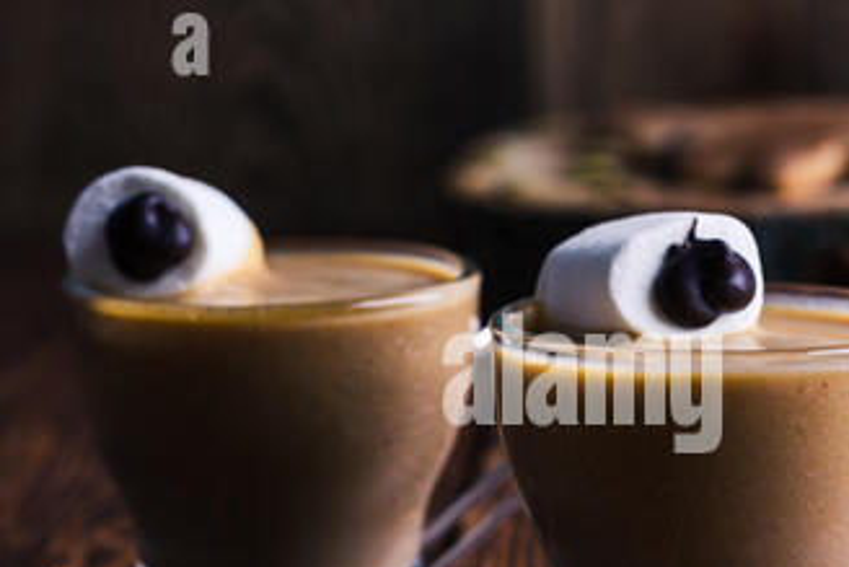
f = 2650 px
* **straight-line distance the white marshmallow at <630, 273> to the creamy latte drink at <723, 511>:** 4.1 cm.
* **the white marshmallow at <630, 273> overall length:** 3.6 cm.
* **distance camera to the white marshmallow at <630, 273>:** 41.9 cm.
